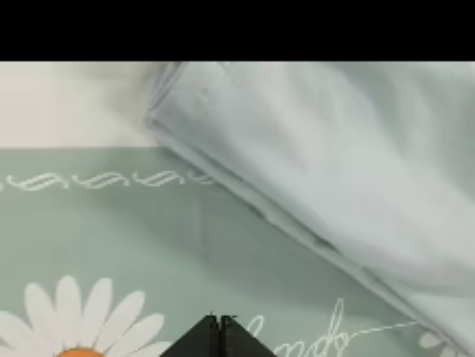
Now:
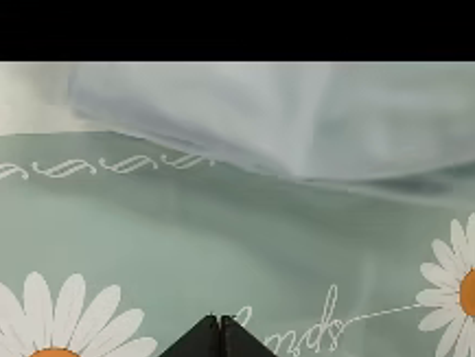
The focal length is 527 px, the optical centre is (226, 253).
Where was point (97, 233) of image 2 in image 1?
[125, 241]
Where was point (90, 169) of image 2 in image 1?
[124, 182]
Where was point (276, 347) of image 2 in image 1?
[286, 356]
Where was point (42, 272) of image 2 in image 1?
[74, 276]
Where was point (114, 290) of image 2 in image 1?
[139, 295]
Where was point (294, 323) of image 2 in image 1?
[302, 334]
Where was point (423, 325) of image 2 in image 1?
[422, 341]
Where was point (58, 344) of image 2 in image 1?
[84, 345]
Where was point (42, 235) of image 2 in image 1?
[75, 241]
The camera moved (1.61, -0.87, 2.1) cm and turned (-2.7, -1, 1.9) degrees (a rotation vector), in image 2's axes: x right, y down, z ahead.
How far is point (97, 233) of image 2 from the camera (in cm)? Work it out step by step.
Match in image 1: (125, 241)
Lens distortion: small
Without the rotation = (125, 241) rotated by (2.7, 1, -1.9) degrees = (134, 219)
Disparity in x = 134 - 97 = 37 px
Pixels from centre = 134 - 226 = -92 px
Depth = (focal length × move right - pixels from centre × move ahead) / disparity = (527 × 1.61 - (-92) × 2.1) / 37 = (848.47 - (-193.2)) / 37 = 1041.67 / 37 = 28.2 cm
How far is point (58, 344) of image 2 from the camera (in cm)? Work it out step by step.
Match in image 1: (84, 345)
Lens distortion: small
Without the rotation = (84, 345) rotated by (2.7, 1, -1.9) degrees = (97, 324)
Disparity in x = 97 - 58 = 39 px
Pixels from centre = 97 - 226 = -129 px
Depth = (focal length × move right - pixels from centre × move ahead) / disparity = (527 × 1.61 - (-129) × 2.1) / 39 = (848.47 - (-270.9)) / 39 = 1119.37 / 39 = 28.7 cm
